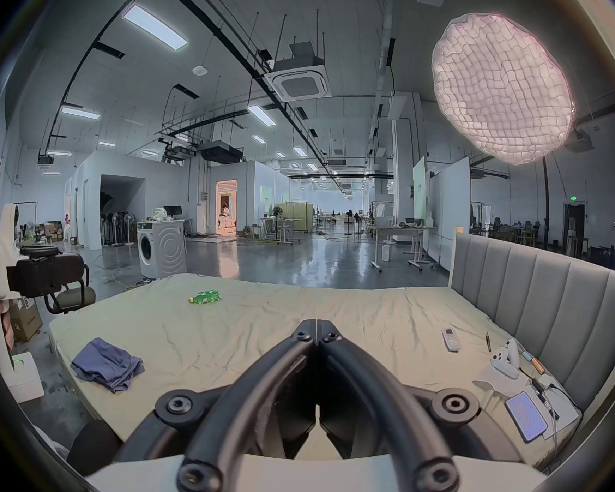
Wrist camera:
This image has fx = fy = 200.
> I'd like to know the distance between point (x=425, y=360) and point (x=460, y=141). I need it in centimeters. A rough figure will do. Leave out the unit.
844
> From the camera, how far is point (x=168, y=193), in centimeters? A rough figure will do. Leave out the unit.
630
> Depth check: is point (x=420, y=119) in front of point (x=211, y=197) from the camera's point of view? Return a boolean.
true
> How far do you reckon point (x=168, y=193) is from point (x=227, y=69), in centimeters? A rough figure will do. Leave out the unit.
486
